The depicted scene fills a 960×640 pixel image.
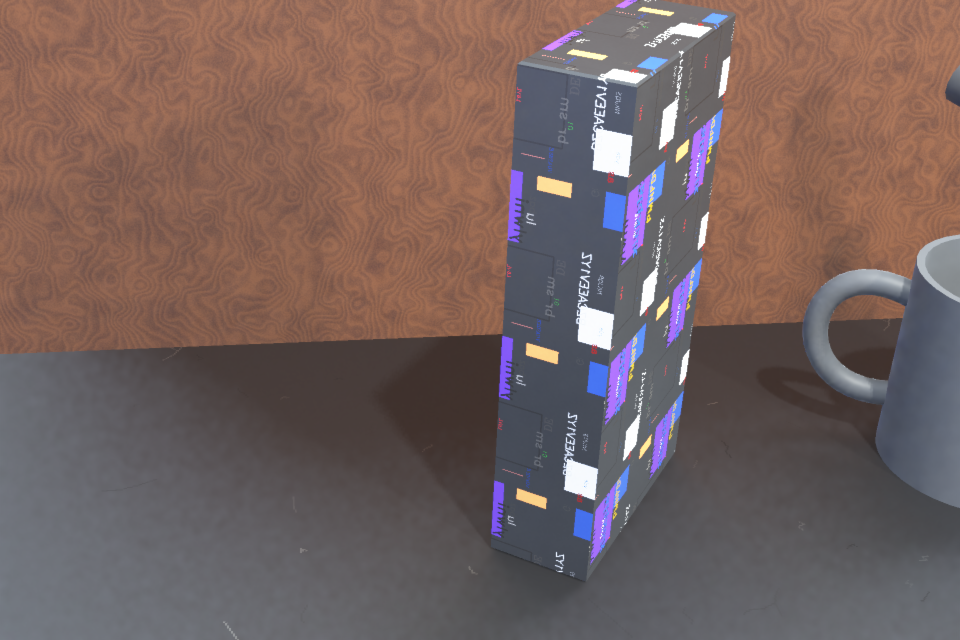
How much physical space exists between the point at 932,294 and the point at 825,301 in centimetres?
4.7

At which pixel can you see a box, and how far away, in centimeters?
(603,271), 37.1 centimeters

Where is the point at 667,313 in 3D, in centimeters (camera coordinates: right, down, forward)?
(6.4, -0.2, 43.1)

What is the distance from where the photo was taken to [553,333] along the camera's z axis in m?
0.39

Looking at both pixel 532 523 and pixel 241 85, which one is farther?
pixel 241 85

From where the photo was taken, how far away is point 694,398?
532 mm

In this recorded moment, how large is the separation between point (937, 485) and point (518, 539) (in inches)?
6.50

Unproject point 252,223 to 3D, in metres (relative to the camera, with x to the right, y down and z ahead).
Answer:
(-0.115, -0.049, 0.632)

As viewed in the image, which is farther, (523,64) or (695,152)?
(695,152)

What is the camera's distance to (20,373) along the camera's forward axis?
0.53 m

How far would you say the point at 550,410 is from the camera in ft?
1.32

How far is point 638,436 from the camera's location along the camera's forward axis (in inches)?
17.26

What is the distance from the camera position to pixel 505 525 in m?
0.43

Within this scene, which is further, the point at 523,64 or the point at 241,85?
the point at 241,85

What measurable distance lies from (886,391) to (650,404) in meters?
0.12

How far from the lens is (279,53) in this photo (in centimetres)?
59.2

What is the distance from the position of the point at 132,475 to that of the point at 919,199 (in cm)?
44.5

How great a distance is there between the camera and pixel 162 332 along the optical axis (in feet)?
2.15
